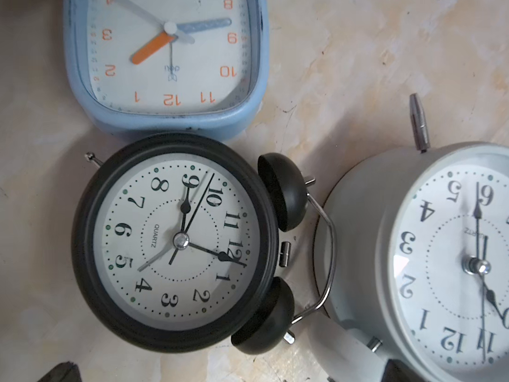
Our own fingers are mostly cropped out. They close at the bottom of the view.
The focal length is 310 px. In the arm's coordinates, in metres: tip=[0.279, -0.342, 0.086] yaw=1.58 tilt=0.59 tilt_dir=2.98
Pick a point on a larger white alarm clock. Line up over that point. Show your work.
Larger white alarm clock: pixel (476, 270)
Where the gripper would land: (217, 347)
Error right in the image ≈ 0.116 m
Error up in the image ≈ 0.028 m
Image right, in the arm's axes = (cos(yaw), sin(yaw)) = (cos(1.58), sin(1.58)) = (-0.009, 1.000)
Image up, in the arm's axes = (-sin(yaw), cos(yaw)) = (-1.000, -0.009)
Move = error right * image right + error up * image up = 0.116 * (-0.009, 1.000) + 0.028 * (-1.000, -0.009) = (-0.029, 0.116) m
Target = tip + move = (0.279, -0.342) + (-0.029, 0.116) = (0.250, -0.226) m
Distance to move = sqrt((-0.029)^2 + 0.116^2) = 0.120 m
Lined up to begin with (within 0.02 m)? 0.120 >= 0.02, so no
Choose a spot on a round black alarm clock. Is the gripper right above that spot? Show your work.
Round black alarm clock: pixel (176, 242)
Where the gripper would land: (217, 347)
Error right in the image ≈ -0.018 m
Error up in the image ≈ 0.039 m
Image right, in the arm's axes = (cos(yaw), sin(yaw)) = (cos(1.58), sin(1.58)) = (-0.009, 1.000)
Image up, in the arm's axes = (-sin(yaw), cos(yaw)) = (-1.000, -0.009)
Move = error right * image right + error up * image up = -0.018 * (-0.009, 1.000) + 0.039 * (-1.000, -0.009) = (-0.039, -0.018) m
Target = tip + move = (0.279, -0.342) + (-0.039, -0.018) = (0.240, -0.360) m
Distance to move = sqrt((-0.039)^2 + (-0.018)^2) = 0.043 m
Lined up (within 0.02 m)? 0.043 >= 0.02, so no
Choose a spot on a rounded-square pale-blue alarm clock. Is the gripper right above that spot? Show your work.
Rounded-square pale-blue alarm clock: pixel (166, 38)
Where the gripper would land: (217, 347)
Error right in the image ≈ -0.024 m
Error up in the image ≈ 0.129 m
Image right, in the arm's axes = (cos(yaw), sin(yaw)) = (cos(1.58), sin(1.58)) = (-0.009, 1.000)
Image up, in the arm's axes = (-sin(yaw), cos(yaw)) = (-1.000, -0.009)
Move = error right * image right + error up * image up = -0.024 * (-0.009, 1.000) + 0.129 * (-1.000, -0.009) = (-0.129, -0.025) m
Target = tip + move = (0.279, -0.342) + (-0.129, -0.025) = (0.150, -0.367) m
Distance to move = sqrt((-0.129)^2 + (-0.025)^2) = 0.131 m
Lined up (within 0.02 m)? 0.131 >= 0.02, so no
